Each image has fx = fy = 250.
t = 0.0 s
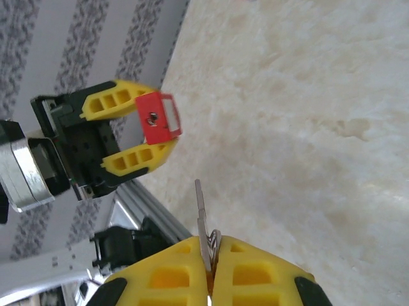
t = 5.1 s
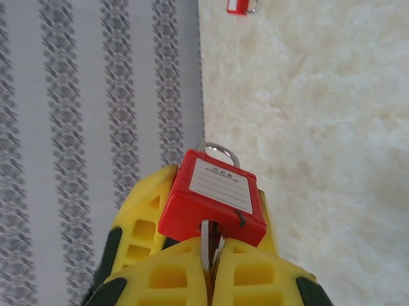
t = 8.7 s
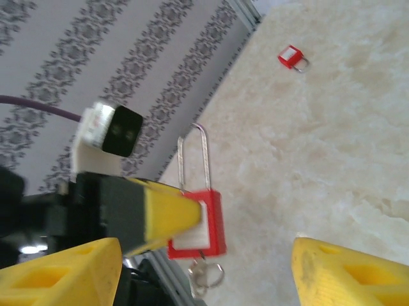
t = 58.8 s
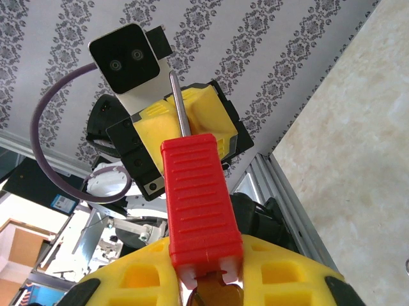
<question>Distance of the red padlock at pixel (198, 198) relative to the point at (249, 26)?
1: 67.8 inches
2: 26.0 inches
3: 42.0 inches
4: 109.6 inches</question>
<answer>2</answer>
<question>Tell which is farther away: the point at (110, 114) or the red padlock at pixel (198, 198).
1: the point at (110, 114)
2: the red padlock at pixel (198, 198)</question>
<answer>1</answer>
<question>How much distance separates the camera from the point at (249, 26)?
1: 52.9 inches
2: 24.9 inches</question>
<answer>2</answer>
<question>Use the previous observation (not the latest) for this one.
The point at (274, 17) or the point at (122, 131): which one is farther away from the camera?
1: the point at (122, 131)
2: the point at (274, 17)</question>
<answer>2</answer>
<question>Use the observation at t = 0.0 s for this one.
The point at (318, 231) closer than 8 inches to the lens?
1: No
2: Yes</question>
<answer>1</answer>
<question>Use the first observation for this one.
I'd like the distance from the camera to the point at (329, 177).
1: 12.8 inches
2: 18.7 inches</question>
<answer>1</answer>
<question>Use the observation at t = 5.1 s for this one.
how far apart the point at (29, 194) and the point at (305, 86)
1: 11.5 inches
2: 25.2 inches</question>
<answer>2</answer>
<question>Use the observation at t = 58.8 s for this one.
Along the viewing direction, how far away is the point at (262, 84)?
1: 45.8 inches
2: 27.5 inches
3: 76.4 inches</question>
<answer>2</answer>
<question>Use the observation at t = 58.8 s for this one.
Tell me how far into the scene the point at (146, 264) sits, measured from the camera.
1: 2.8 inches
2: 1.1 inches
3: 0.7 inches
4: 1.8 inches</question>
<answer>1</answer>
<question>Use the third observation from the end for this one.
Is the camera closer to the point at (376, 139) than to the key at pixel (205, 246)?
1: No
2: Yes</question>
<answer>1</answer>
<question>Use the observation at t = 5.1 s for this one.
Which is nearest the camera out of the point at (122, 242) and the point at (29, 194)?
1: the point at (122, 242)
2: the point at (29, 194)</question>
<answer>1</answer>
